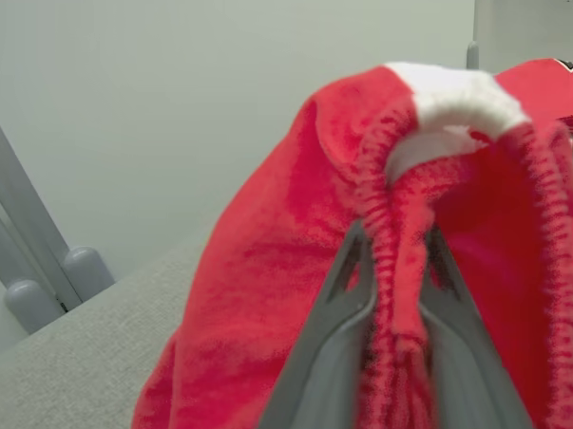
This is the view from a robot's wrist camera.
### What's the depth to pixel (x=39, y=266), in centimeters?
Maybe 62.3 centimeters.

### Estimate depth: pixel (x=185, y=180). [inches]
About 27.8 inches.

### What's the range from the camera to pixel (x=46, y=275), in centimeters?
Pixel (x=46, y=275) sits about 63.2 centimeters away.

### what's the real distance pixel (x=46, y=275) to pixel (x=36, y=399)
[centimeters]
Best guess: 37.1 centimeters.

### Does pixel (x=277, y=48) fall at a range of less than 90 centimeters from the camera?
yes

